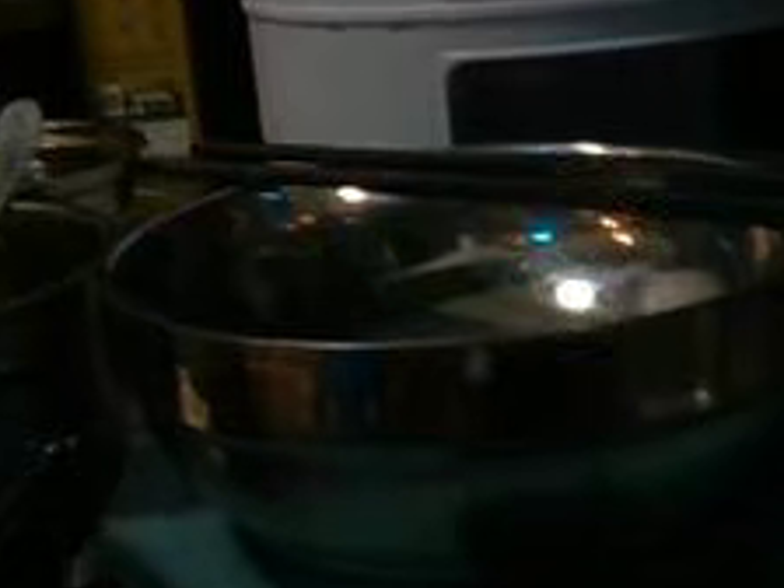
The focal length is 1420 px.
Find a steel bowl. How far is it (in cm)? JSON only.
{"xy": [407, 386], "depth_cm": 26.8}
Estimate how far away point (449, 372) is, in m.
0.27
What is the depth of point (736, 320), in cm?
27.3
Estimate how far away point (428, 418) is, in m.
0.27
